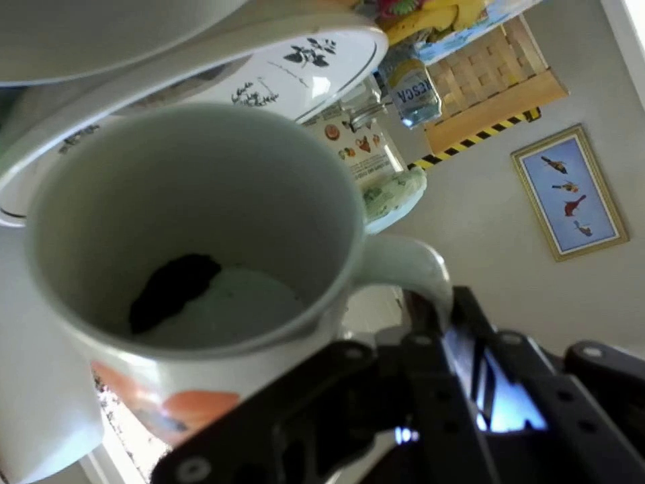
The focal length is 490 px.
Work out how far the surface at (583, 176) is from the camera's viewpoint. 190.5 cm
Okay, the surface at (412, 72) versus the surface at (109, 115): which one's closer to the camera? the surface at (109, 115)
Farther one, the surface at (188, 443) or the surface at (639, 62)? the surface at (639, 62)
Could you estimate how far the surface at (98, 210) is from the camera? 16.1 cm
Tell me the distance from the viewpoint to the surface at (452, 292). 14.8 cm
